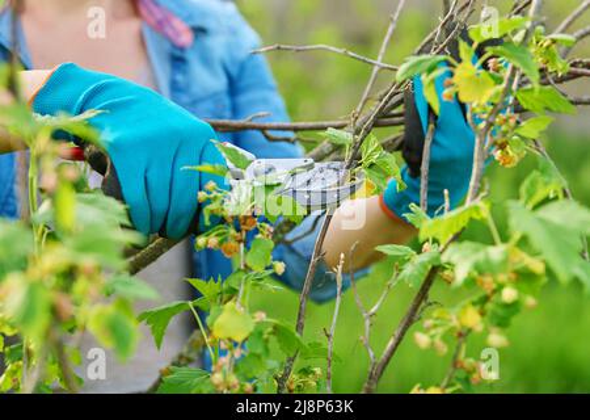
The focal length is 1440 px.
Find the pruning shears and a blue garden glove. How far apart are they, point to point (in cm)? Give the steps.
Pruning shears: at (264, 172), depth ≈ 95.8 cm
Blue garden glove: at (140, 145), depth ≈ 104.8 cm
Offset in the image plane ≈ 9.4 cm
Depth offset = 104.8 − 95.8 = 9.0 cm
Straight-line distance = √(offset in the image plane² + depth offset²) = √(9.4² + 9.0²) = 13.0 cm
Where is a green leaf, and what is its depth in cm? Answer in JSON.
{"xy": [452, 222], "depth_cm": 82.8}
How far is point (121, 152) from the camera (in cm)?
104.0
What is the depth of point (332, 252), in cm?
132.3
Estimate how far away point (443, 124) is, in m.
1.193
